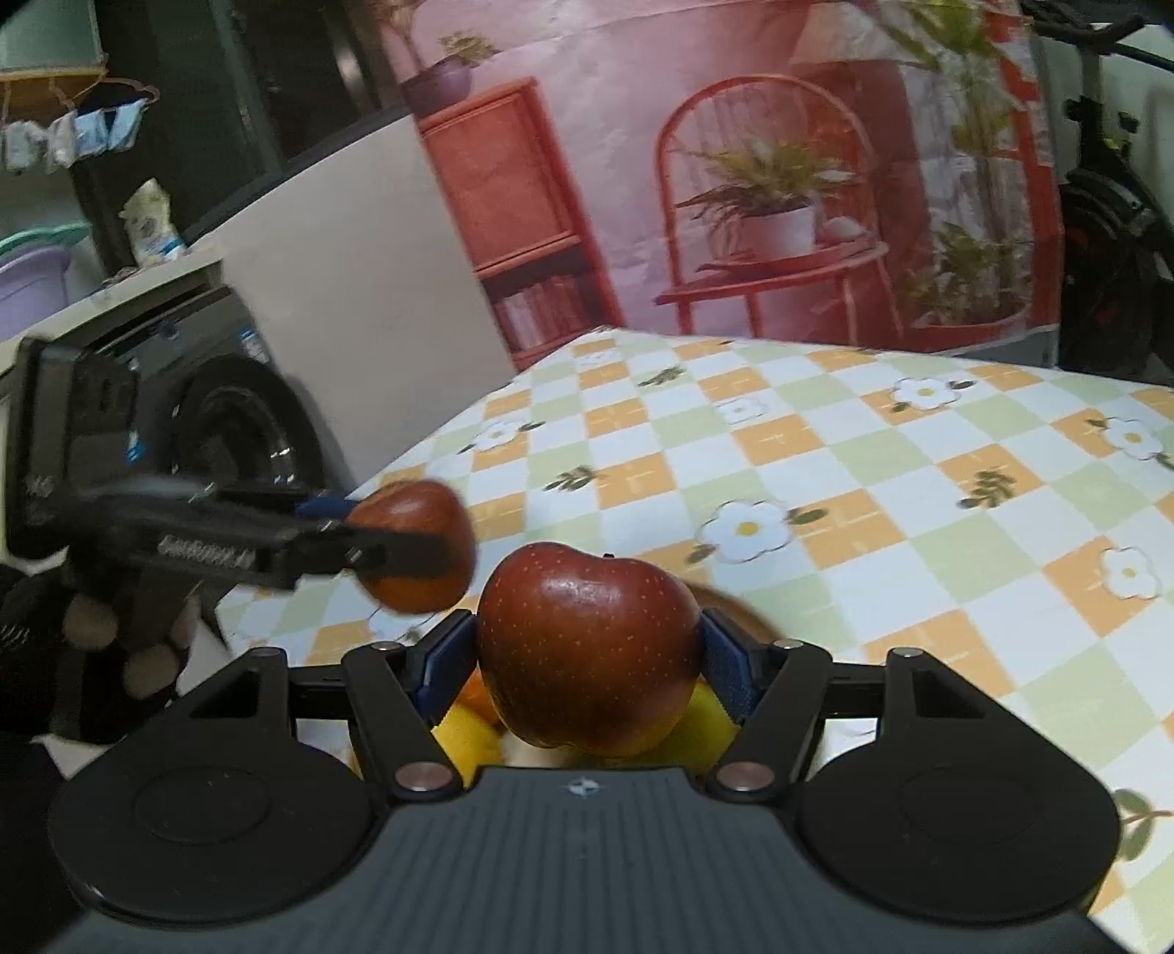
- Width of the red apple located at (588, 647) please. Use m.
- 0.054 m
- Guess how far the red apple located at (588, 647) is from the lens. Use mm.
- 115 mm
